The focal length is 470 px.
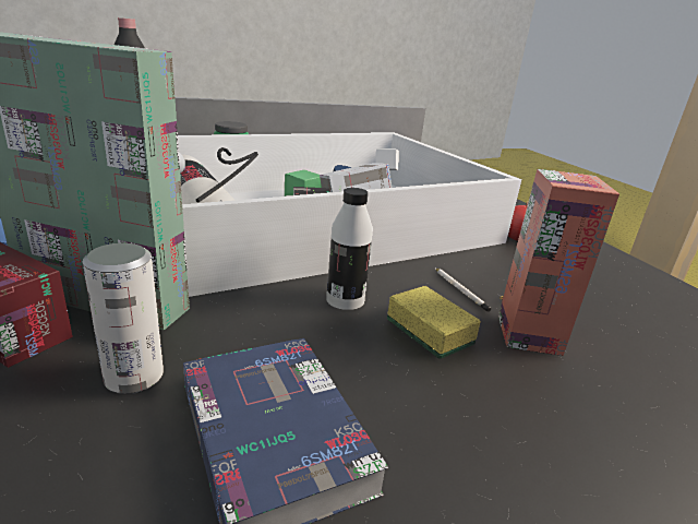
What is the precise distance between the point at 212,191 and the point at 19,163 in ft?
0.814

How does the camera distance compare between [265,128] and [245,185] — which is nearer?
[245,185]

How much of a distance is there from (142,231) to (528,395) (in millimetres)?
433

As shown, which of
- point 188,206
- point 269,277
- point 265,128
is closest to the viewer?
point 188,206

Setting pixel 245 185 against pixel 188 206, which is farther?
pixel 245 185

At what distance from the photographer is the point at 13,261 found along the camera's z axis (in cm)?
48.0

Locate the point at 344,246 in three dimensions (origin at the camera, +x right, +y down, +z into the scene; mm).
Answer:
(-6, -19, 570)

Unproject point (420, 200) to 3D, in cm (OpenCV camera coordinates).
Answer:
(11.0, -9.5, 72.3)

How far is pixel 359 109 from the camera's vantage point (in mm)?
1442

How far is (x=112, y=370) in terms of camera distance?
0.421 metres

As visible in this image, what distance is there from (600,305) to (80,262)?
0.684 m

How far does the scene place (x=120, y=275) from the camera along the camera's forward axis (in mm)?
383

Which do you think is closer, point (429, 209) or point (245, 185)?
point (429, 209)

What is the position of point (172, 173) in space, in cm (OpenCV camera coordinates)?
(-18.4, -9.3, 49.1)

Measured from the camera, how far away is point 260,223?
1.993ft

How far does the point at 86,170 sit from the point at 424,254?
0.501 meters

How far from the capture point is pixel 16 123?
0.473 m

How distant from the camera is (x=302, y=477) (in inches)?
13.25

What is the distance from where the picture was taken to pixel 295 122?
1390 mm

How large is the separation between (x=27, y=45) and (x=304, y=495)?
46.1cm

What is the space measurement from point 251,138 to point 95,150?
51.4 cm

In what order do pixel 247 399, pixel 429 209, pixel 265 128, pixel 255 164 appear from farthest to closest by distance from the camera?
pixel 265 128
pixel 255 164
pixel 429 209
pixel 247 399

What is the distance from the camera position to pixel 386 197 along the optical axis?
2.260 feet
